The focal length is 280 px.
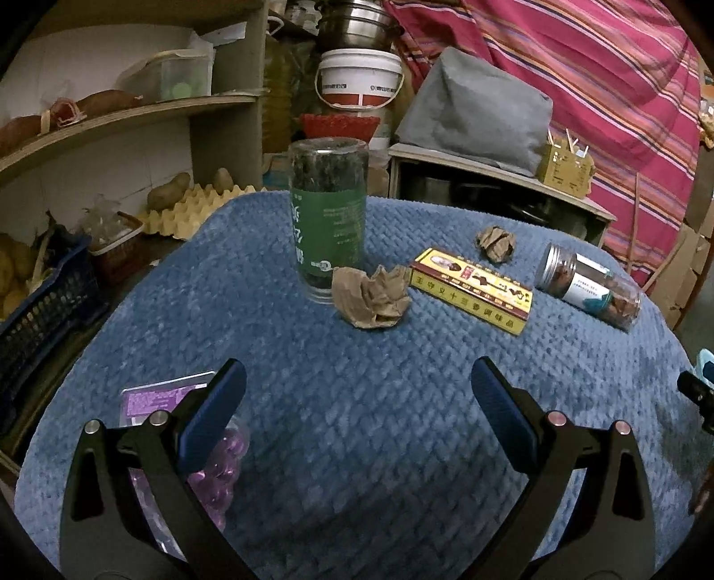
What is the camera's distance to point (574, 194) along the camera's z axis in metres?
0.62

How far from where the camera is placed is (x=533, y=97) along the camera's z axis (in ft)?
1.82

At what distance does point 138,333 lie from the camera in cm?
17.5

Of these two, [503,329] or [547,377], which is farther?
[503,329]

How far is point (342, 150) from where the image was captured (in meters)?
0.16

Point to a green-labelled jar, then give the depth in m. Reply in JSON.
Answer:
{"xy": [328, 219], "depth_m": 0.185}

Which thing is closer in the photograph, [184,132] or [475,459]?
[475,459]

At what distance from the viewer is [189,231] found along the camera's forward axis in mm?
498

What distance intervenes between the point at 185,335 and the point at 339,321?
0.409 ft

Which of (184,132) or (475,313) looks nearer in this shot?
(475,313)

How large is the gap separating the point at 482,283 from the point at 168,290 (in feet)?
0.98

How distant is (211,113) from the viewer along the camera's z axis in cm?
59.3

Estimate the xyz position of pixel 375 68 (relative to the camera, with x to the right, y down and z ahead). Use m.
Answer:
(0.058, -0.694, 0.690)

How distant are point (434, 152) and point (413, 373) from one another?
30.49 inches

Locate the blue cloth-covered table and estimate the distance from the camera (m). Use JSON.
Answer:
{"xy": [379, 424], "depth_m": 0.145}

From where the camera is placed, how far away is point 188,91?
1.296ft

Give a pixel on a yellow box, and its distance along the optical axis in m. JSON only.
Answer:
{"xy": [471, 290], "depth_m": 0.226}

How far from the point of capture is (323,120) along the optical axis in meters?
0.64

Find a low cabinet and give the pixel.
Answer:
(491, 179)

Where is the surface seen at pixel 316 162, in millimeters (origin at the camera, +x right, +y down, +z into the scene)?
(-26, -78, 163)

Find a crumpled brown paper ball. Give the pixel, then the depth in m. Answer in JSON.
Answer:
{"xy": [373, 297], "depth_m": 0.197}

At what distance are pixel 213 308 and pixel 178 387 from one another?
86 mm
